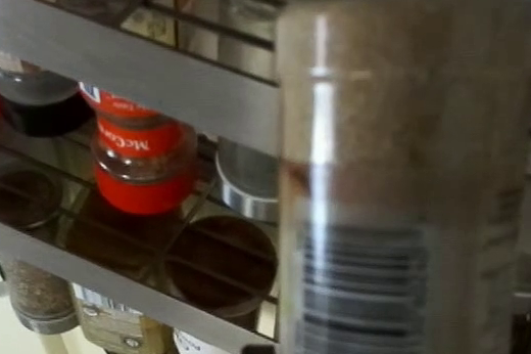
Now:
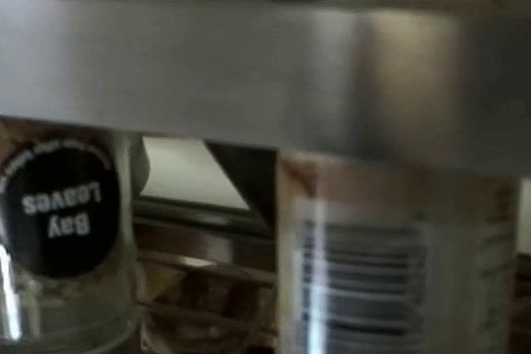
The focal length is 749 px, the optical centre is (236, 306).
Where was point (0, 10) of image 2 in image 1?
out of view
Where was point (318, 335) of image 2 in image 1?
moved
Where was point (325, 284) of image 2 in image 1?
moved
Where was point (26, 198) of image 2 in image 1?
out of view
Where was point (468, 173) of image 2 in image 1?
on the gripper
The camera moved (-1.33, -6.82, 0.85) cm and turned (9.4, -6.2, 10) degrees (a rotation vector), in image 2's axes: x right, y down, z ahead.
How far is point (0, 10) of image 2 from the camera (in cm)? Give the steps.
Same point in image 1: out of view, so can't triangulate
Estimated depth: about 12.3 cm
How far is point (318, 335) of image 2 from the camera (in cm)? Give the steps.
Same point in image 1: it moved, so can't triangulate
Estimated depth: about 12.6 cm
